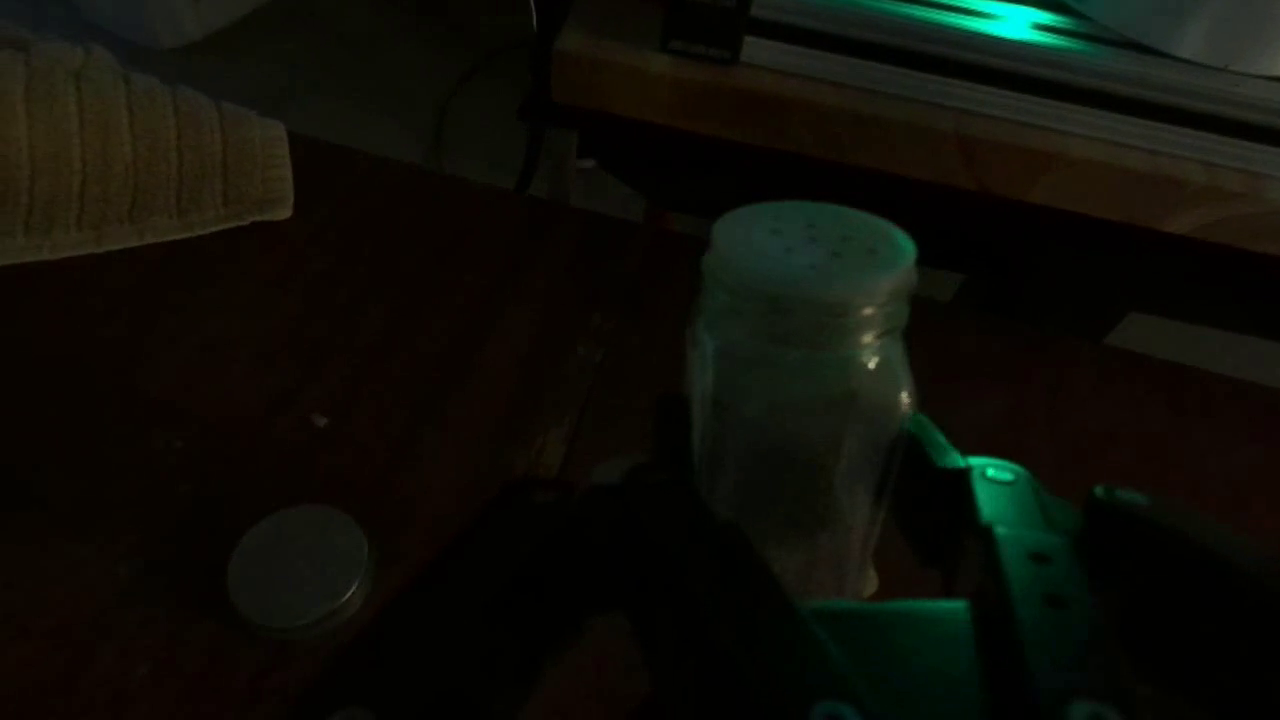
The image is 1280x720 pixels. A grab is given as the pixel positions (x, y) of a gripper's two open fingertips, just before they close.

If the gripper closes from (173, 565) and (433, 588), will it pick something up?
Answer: Yes

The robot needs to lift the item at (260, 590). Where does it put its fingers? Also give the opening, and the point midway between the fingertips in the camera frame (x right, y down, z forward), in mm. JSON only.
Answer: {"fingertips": [[206, 633], [390, 521]], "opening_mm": 63, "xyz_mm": [-115, 72, 247]}

